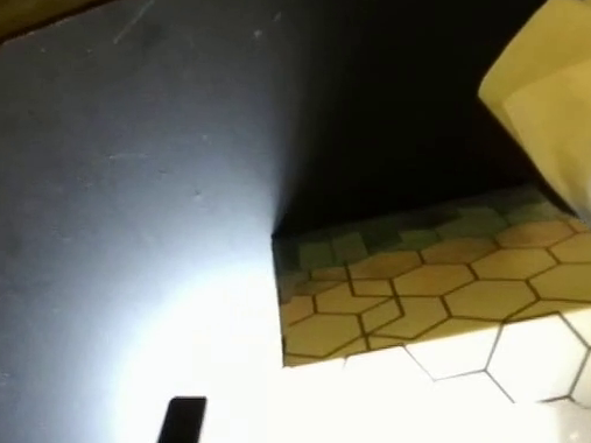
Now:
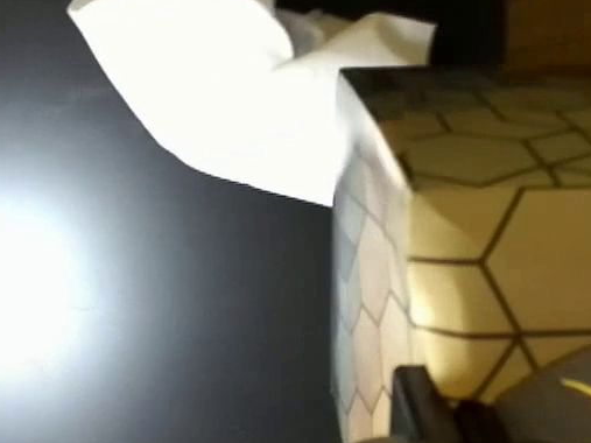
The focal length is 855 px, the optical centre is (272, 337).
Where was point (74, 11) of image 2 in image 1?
[490, 98]
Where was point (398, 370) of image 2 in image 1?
moved
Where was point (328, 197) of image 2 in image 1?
out of view
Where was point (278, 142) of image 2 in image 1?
out of view
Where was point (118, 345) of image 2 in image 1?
out of view
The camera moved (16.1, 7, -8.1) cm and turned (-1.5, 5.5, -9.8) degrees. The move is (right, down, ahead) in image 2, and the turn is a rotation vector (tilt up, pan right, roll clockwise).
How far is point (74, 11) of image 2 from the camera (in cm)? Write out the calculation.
Same point in image 1: (490, 98)
Lens distortion: small
Corrected for the turn = (490, 98) rotated by (1.5, -5.5, 9.8) degrees = (445, 112)
Disparity in x = 445 - 74 = 371 px
Pixels from centre = 445 - 272 = 173 px
Depth = (focal length * move right - pixels from centre * move ahead) / disparity = (855 * 16.1 - 173 * (-8.1)) / 371 = (13765.5 - (-1401.3)) / 371 = 15166.8 / 371 = 40.9 cm
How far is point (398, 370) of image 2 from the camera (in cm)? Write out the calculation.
Same point in image 1: it moved, so can't triangulate
Estimated depth ≈ 16.6 cm
